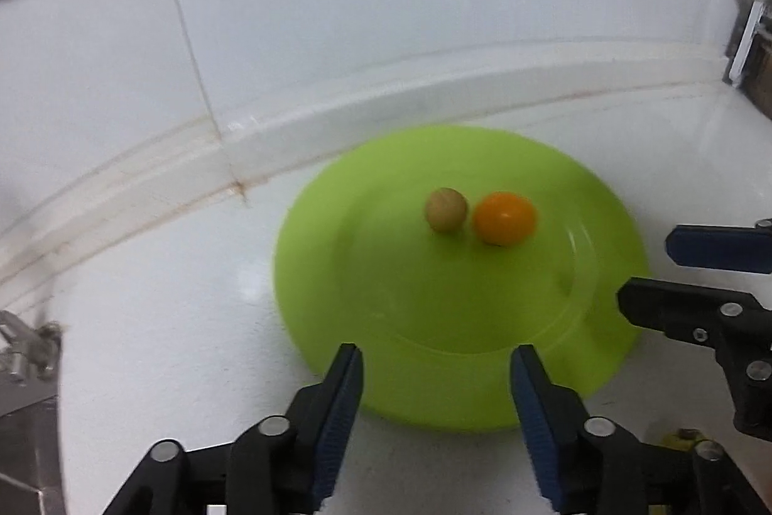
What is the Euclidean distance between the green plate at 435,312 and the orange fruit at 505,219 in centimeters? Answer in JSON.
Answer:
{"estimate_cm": 6.6}
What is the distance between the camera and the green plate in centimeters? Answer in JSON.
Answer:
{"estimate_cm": 20.4}
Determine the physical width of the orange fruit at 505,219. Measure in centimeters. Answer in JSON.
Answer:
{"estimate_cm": 3.8}
